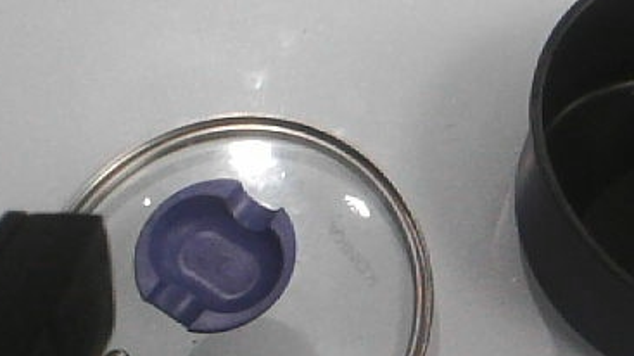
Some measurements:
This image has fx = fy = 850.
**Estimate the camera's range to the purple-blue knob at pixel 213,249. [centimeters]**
I'd say 32.7 centimeters.

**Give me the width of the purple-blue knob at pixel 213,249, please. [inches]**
I'd estimate 2.4 inches.

